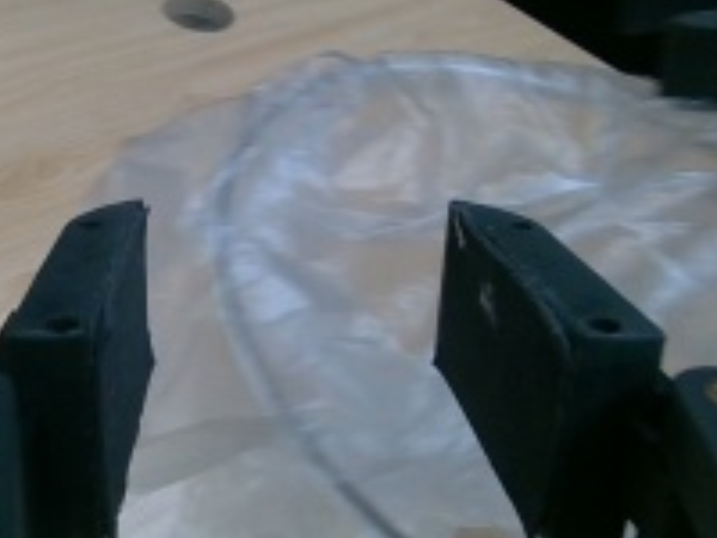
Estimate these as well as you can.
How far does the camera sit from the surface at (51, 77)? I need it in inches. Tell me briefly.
Roughly 16.5 in from the viewpoint.
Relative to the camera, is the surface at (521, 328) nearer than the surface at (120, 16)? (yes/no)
yes
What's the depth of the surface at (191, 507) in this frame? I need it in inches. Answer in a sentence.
I'd say 11.0 in.
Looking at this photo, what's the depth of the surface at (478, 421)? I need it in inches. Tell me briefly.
3.9 in from the camera.
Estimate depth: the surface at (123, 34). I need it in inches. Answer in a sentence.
It's roughly 18.4 in from the lens.
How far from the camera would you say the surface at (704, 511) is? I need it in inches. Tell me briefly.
Maybe 2.6 in.
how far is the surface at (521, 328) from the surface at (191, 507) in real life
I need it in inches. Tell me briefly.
Close to 8.8 in.
